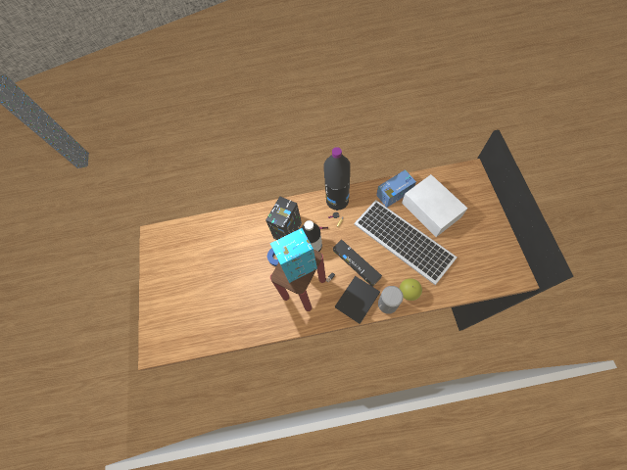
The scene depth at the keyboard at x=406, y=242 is 4.2ft.
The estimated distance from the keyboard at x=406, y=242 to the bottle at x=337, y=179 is 1.1ft.
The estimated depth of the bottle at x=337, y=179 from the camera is 3.8ft.
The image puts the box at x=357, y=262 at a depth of 4.1ft.
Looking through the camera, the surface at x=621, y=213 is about 7.3ft away.
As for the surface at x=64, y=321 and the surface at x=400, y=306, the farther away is the surface at x=64, y=321.
